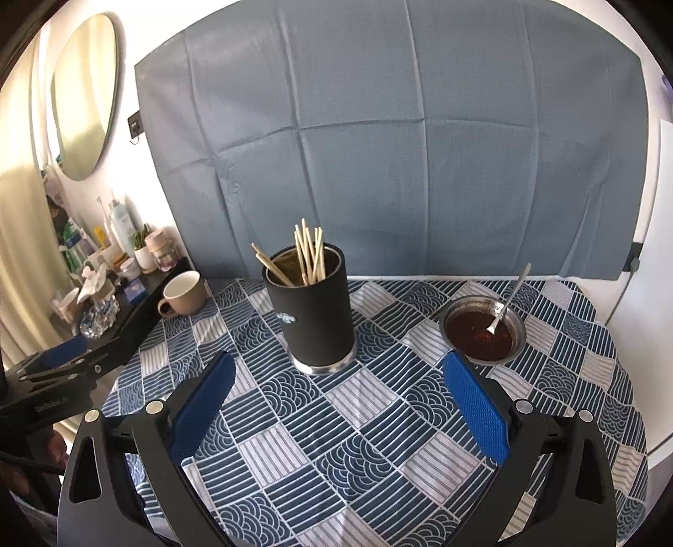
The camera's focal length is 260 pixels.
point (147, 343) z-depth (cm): 44.9
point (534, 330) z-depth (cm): 35.2
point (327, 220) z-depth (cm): 47.1
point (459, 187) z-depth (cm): 38.0
